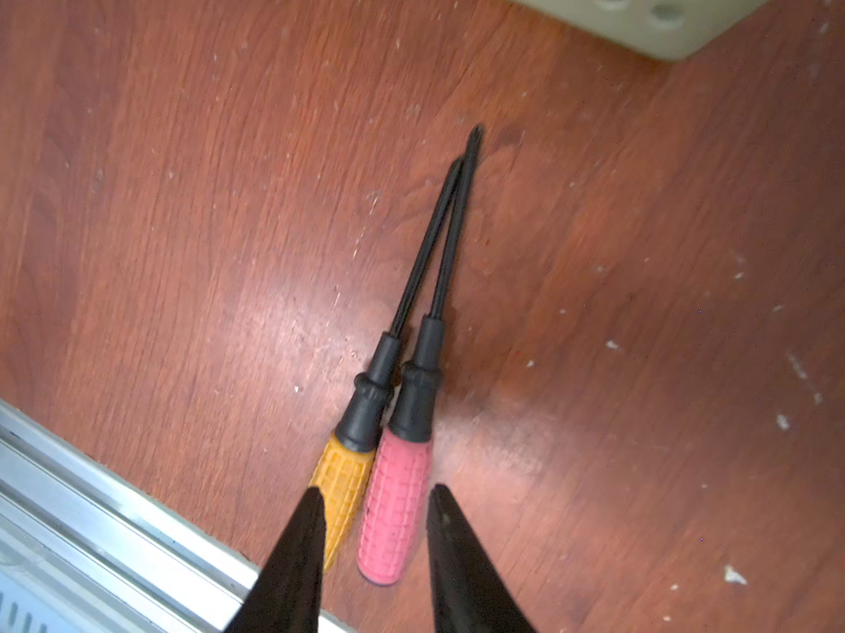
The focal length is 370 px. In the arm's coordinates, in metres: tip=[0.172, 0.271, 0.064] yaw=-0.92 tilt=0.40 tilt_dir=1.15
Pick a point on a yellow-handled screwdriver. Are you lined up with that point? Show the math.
Yellow-handled screwdriver: pixel (344, 467)
Where the gripper would land: (409, 437)
Offset right in the picture ≈ -0.025 m
Offset up in the picture ≈ -0.014 m
Picture right, in the arm's axes = (cos(yaw), sin(yaw)) = (cos(-0.92), sin(-0.92)) = (0.606, -0.796)
Picture up, in the arm's axes = (-sin(yaw), cos(yaw)) = (0.796, 0.606)
Move = offset right * picture right + offset up * picture up = -0.025 * (0.606, -0.796) + (-0.014) * (0.796, 0.606) = (-0.026, 0.011) m
New position = tip + move = (0.172, 0.271) + (-0.026, 0.011) = (0.146, 0.282) m
Distance to move = sqrt((-0.026)^2 + 0.011^2) = 0.028 m
Lined up (within 0.02 m)? 0.028 >= 0.02, so no
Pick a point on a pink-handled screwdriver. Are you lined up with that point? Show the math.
Pink-handled screwdriver: pixel (395, 499)
Where the gripper would land: (409, 437)
Offset right in the picture ≈ -0.004 m
Offset up in the picture ≈ -0.022 m
Picture right, in the arm's axes = (cos(yaw), sin(yaw)) = (cos(-0.92), sin(-0.92)) = (0.606, -0.796)
Picture up, in the arm's axes = (-sin(yaw), cos(yaw)) = (0.796, 0.606)
Move = offset right * picture right + offset up * picture up = -0.004 * (0.606, -0.796) + (-0.022) * (0.796, 0.606) = (-0.020, -0.010) m
New position = tip + move = (0.172, 0.271) + (-0.020, -0.010) = (0.152, 0.261) m
Distance to move = sqrt((-0.020)^2 + (-0.010)^2) = 0.022 m
Lined up (within 0.02 m)? 0.022 >= 0.02, so no
